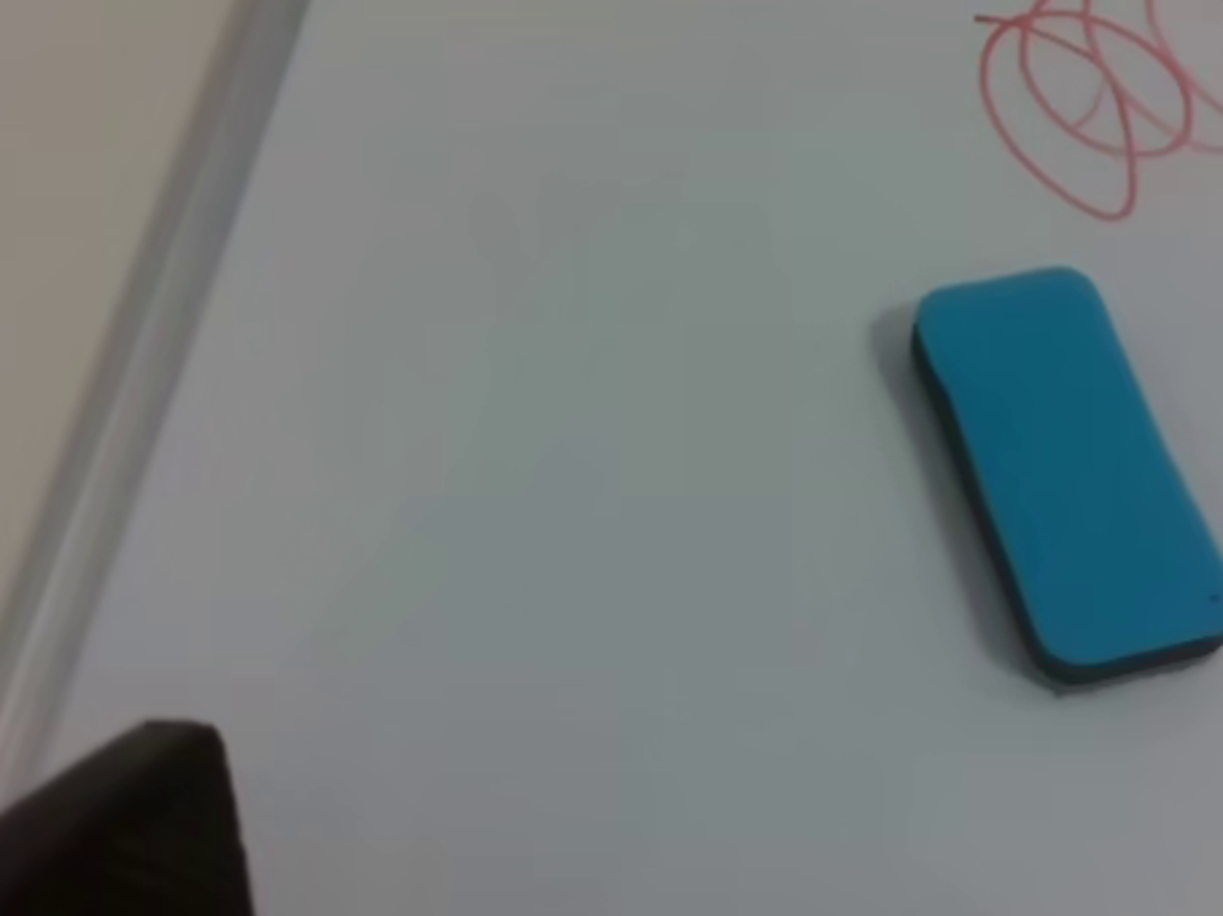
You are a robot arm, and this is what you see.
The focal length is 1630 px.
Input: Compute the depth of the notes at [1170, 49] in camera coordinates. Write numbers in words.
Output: forty-seven centimetres
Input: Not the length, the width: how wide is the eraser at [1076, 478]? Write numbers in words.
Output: five centimetres
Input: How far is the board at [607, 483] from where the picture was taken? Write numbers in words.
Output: thirty-nine centimetres
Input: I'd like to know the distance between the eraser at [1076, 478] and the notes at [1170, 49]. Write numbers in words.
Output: sixteen centimetres
